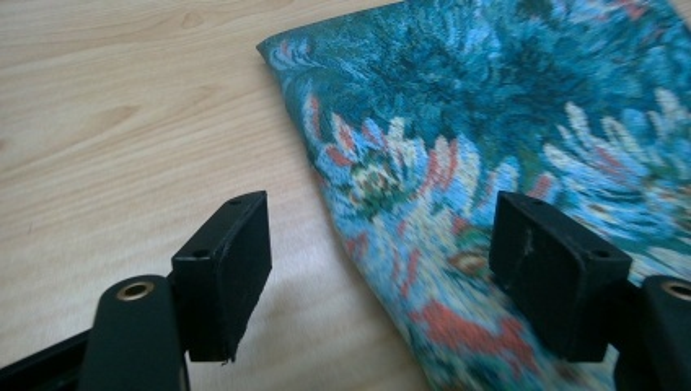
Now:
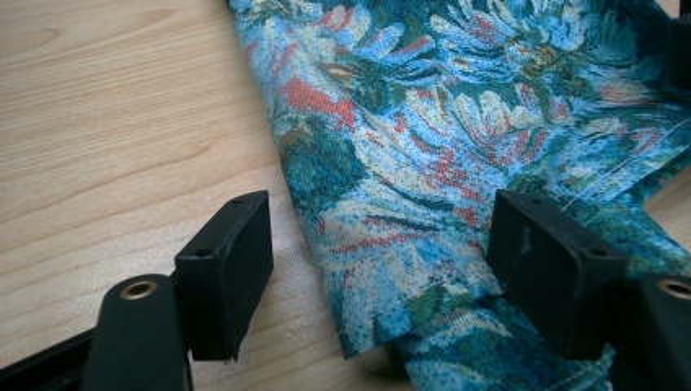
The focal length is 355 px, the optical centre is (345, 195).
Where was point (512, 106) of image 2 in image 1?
hidden
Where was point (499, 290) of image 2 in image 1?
moved
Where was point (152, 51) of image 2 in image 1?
[111, 166]
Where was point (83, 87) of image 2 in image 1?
[28, 221]
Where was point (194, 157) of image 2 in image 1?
hidden
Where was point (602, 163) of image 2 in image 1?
hidden
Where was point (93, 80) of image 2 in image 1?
[40, 211]
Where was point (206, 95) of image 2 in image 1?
[172, 226]
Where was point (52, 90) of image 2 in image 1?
out of view
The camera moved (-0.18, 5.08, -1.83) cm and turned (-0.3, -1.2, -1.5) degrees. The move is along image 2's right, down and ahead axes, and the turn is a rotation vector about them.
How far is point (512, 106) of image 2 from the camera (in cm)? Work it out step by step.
Same point in image 1: hidden, so can't triangulate
Estimated depth ≈ 13.1 cm
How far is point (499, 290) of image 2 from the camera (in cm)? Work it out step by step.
Same point in image 1: it moved, so can't triangulate
Estimated depth ≈ 8.4 cm
